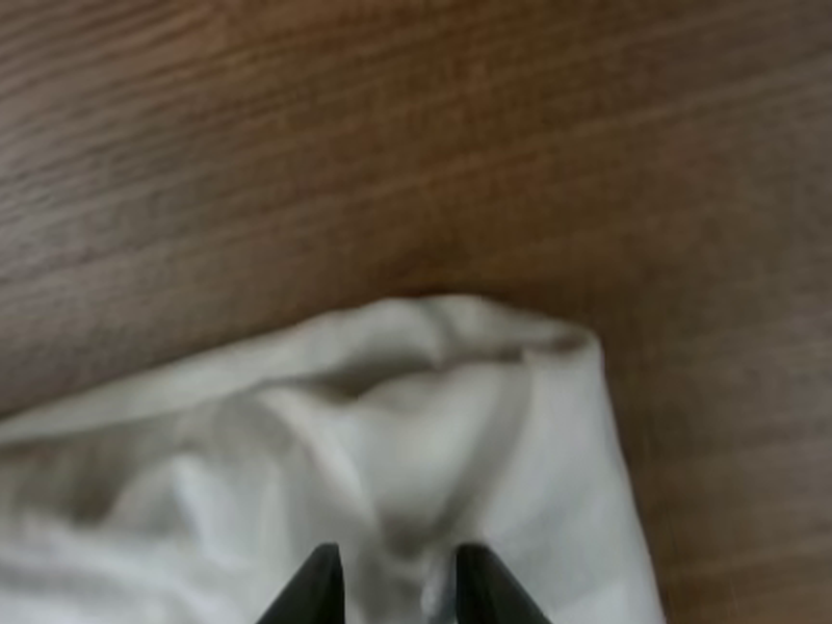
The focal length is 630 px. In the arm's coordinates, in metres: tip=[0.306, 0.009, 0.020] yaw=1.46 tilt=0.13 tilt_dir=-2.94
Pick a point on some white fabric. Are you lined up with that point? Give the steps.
White fabric: at (87, 532)
Spot straight below the gripper: (419, 479)
Error right in the image ≈ -0.071 m
Error up in the image ≈ -0.016 m
Image right, in the arm's axes = (cos(yaw), sin(yaw)) = (cos(1.46), sin(1.46)) = (0.111, 0.994)
Image up, in the arm's axes = (-sin(yaw), cos(yaw)) = (-0.994, 0.111)
Move = error right × image right + error up × image up = -0.071 × (0.111, 0.994) + (-0.016) × (-0.994, 0.111) = (0.008, -0.072) m
New position = tip + move = (0.306, 0.009) + (0.008, -0.072) = (0.314, -0.063) m
Length of the move = √(0.008² + (-0.072)²) = 0.072 m
Lined up (within 0.02 m)? 0.072 ≥ 0.02, so no
